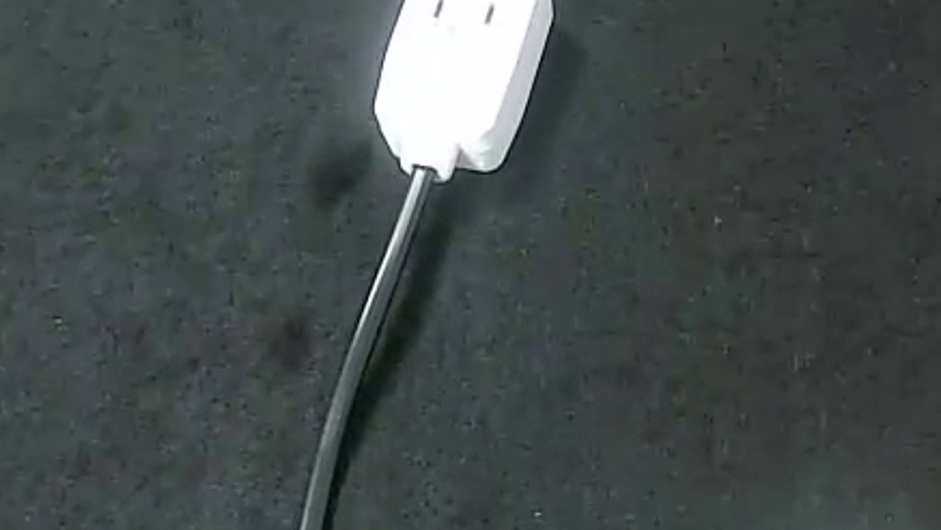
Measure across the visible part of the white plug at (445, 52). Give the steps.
Real size: about 3.2 cm
Edges: (391, 35), (533, 80)
Size in pixels = sqrt((533 - 391)^2 + (80 - 35)^2) = 149 px
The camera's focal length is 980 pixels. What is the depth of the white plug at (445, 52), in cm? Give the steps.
Distance from the camera = focal length * real size / size in pixels = 980 * 3.2 / 149 = 21.0 cm
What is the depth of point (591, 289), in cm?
20.4
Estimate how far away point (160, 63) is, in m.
0.238
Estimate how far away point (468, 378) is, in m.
0.200
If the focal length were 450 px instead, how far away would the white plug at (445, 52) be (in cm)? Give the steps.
Distance from the camera = focal length * real size / size in pixels = 450 * 3.2 / 149 = 9.7 cm
